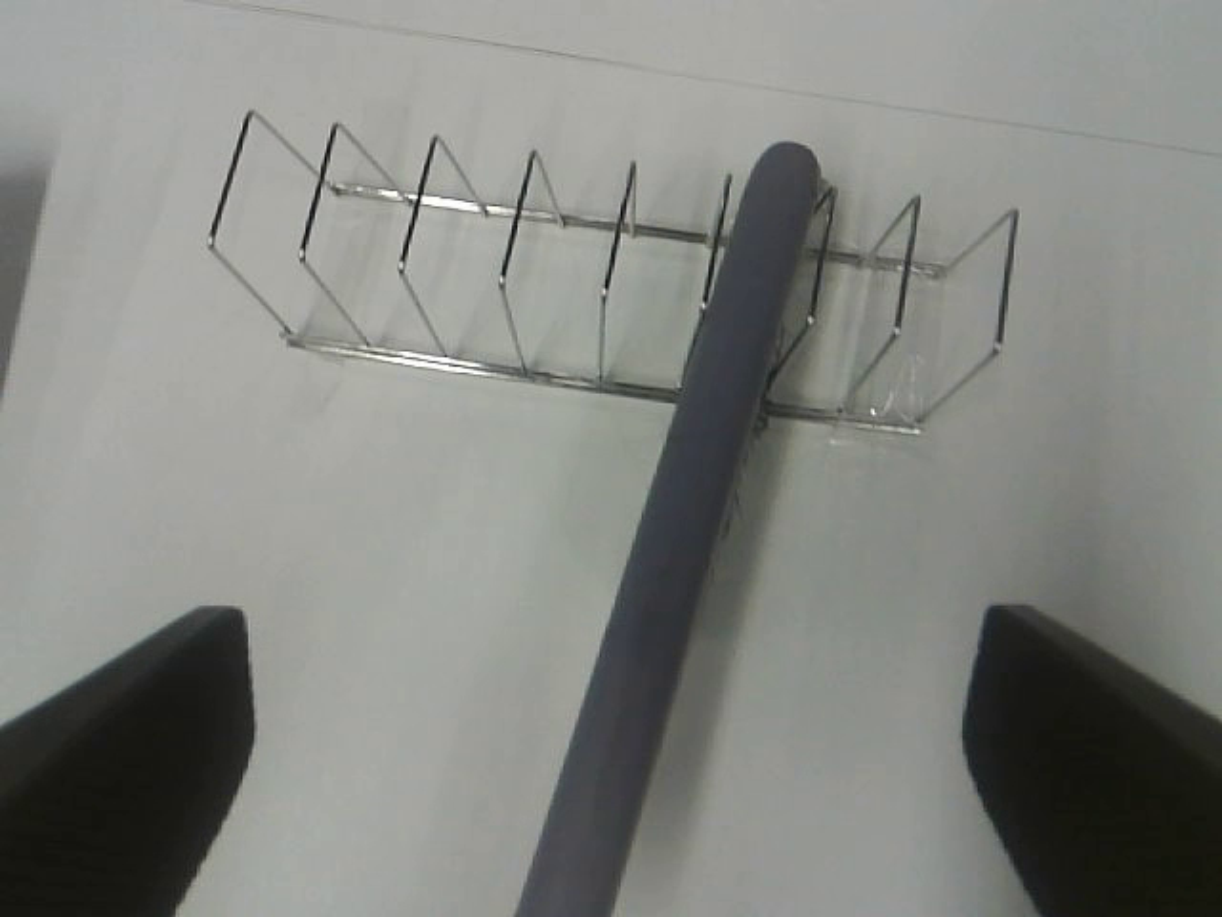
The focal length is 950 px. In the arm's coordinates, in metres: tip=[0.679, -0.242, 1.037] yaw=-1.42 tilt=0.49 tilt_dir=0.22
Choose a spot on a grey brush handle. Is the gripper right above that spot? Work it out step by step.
Grey brush handle: pixel (583, 849)
Going straight down, the gripper lands at: (619, 592)
Gap right in the picture ≈ -0.010 m
Gap up in the picture ≈ -0.075 m
Picture right, in the arm's axes = (cos(yaw), sin(yaw)) = (cos(-1.42), sin(-1.42)) = (0.150, -0.989)
Picture up, in the arm's axes = (-sin(yaw), cos(yaw)) = (0.989, 0.150)
Move = gap right × picture right + gap up × picture up = -0.010 × (0.150, -0.989) + (-0.075) × (0.989, 0.150) = (-0.076, -0.001) m
Goal = tip + move = (0.679, -0.242) + (-0.076, -0.001) = (0.603, -0.243) m
Distance to move = √((-0.076)² + (-0.001)²) = 0.076 m
Lined up (within 0.02 m)? 0.076 ≥ 0.02, so no
